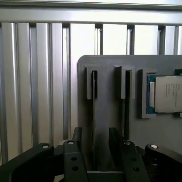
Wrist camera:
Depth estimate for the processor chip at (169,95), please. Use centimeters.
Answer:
~17.5 centimeters.
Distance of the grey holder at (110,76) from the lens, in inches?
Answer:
~7.1 inches.
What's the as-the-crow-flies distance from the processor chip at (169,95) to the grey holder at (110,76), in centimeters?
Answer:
~7.1 centimeters.
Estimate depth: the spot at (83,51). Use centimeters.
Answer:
~18.3 centimeters.
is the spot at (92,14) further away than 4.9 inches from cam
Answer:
Yes.
